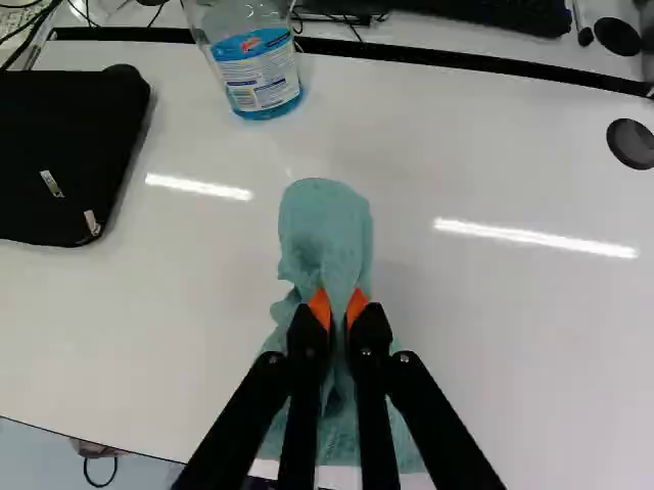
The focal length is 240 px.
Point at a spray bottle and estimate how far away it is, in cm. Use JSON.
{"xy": [255, 60], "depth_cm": 28.3}
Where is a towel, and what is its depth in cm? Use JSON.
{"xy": [326, 230], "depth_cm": 14.6}
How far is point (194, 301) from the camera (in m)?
0.296
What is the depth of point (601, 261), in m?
0.319
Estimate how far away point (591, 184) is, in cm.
34.3
